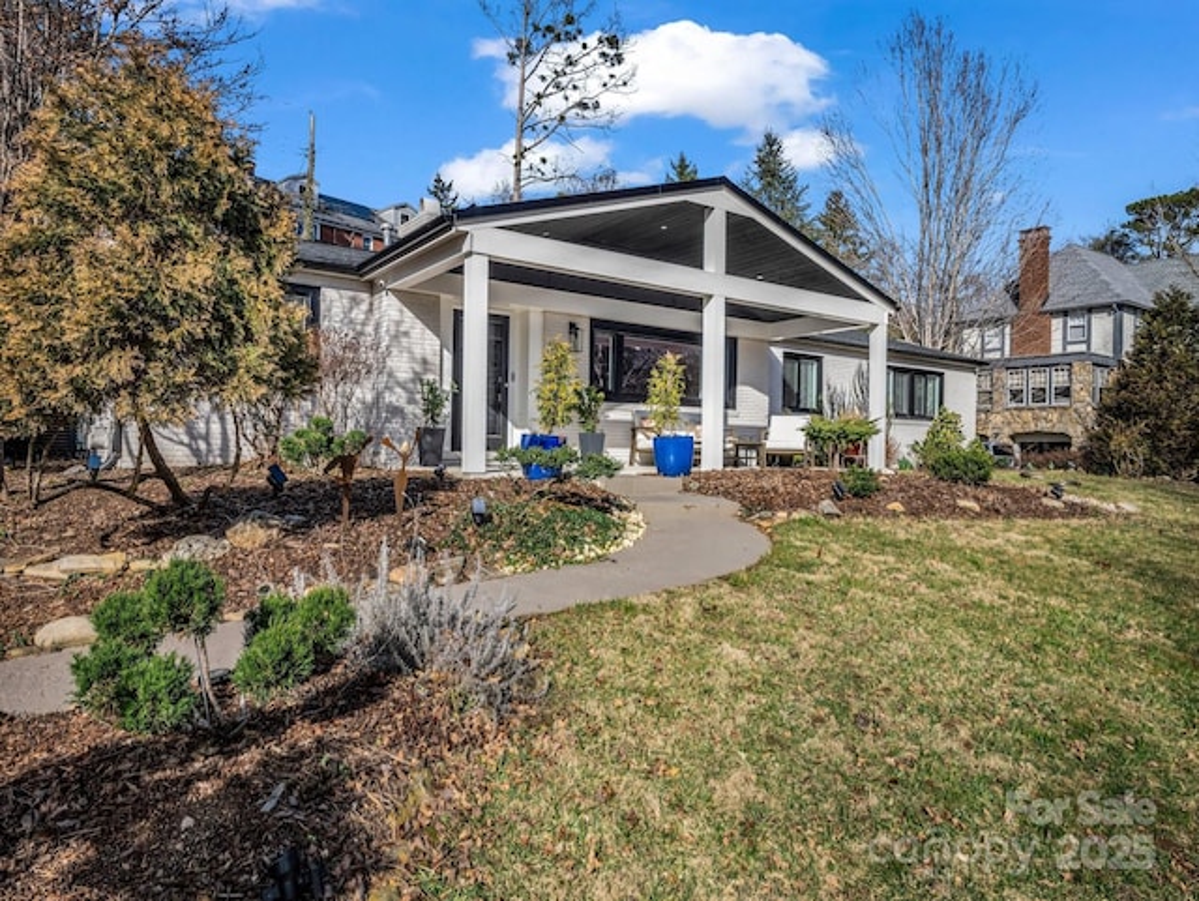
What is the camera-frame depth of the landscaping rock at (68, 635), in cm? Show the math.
Opposite edges: (33, 638), (96, 631)
Real size across the line of sight ≈ 36.4 cm
Size in pixels = √((96 - 33)² + (638 - 631)²) = 63 px
Focal length ≈ 680 px
Depth = focal length × real size / size in pixels = 680 × 36.4 / 63 = 392.9 cm
